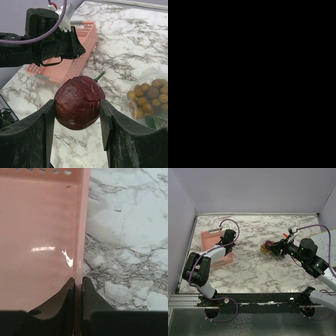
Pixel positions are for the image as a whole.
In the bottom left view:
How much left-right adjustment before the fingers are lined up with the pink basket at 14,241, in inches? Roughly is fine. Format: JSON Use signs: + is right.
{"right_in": -3}

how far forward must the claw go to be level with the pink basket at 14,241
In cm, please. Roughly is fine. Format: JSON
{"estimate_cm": 8}

